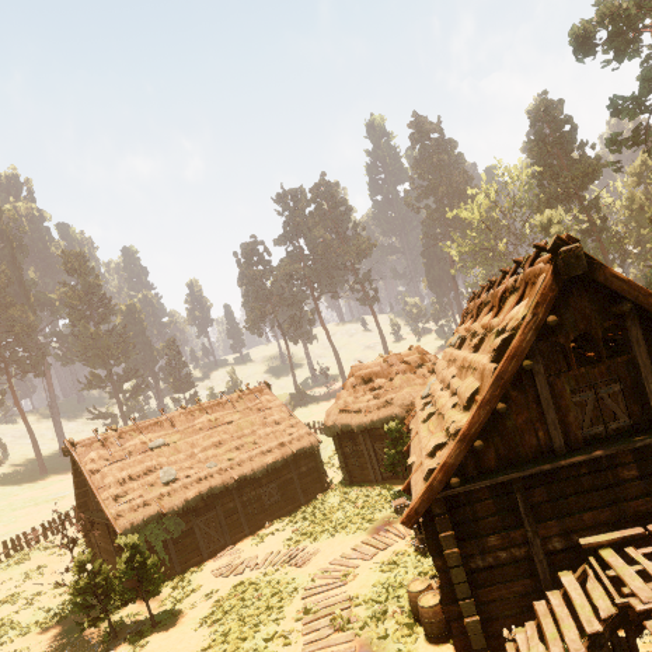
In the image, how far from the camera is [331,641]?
10977 millimetres

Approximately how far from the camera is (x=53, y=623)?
21.4m

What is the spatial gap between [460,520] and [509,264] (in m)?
54.8

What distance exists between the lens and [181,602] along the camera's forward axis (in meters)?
18.4

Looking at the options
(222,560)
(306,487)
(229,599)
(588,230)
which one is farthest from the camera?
(588,230)

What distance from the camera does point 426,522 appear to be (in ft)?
30.1

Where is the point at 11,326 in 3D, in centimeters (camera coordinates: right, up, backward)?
(-4274, -48, -6568)

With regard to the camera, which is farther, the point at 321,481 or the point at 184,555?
the point at 321,481

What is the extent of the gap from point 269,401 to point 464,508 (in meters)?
22.8

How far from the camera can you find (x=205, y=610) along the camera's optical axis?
1638 centimetres

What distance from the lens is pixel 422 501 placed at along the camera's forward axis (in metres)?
8.97

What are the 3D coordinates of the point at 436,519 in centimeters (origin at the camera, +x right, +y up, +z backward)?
(234, -408, -890)

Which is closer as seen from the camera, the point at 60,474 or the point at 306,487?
the point at 306,487

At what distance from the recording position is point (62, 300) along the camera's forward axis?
80978 mm

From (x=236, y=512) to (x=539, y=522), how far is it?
19.5 metres

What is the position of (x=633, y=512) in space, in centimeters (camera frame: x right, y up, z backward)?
(629, -382, -836)

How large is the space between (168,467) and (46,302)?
223ft

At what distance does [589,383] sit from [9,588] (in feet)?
107

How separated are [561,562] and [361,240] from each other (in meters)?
70.0

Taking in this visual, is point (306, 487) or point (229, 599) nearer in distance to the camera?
point (229, 599)

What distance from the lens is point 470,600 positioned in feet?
28.3

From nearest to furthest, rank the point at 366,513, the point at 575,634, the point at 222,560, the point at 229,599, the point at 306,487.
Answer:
1. the point at 575,634
2. the point at 229,599
3. the point at 366,513
4. the point at 222,560
5. the point at 306,487

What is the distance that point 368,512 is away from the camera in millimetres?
19411
